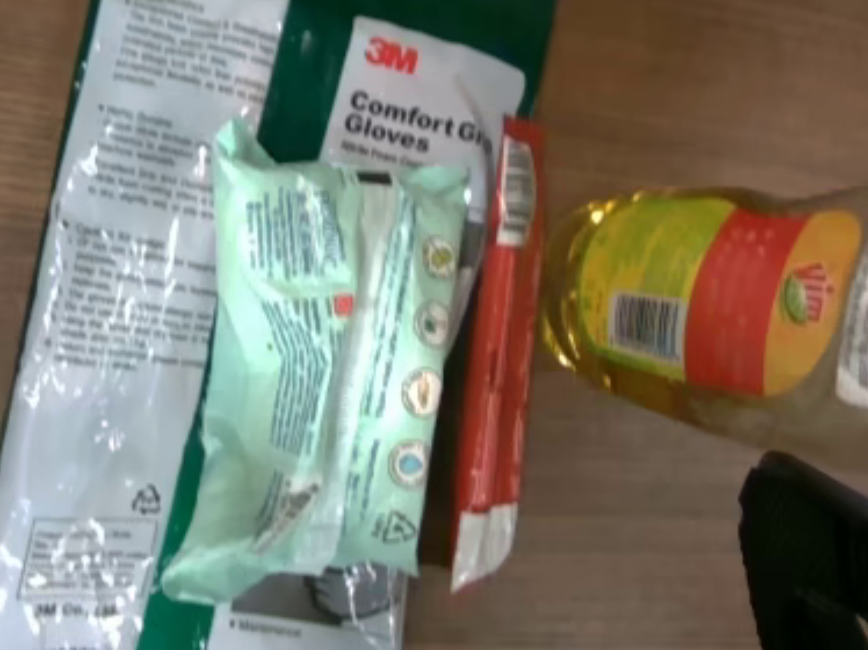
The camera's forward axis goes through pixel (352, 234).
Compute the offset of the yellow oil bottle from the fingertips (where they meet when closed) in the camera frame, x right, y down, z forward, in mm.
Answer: (99, -16, 51)
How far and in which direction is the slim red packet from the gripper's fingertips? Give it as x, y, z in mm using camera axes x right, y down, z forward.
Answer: (45, 18, 134)
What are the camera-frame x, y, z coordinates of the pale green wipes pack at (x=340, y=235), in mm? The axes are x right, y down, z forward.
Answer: (-3, 0, 194)
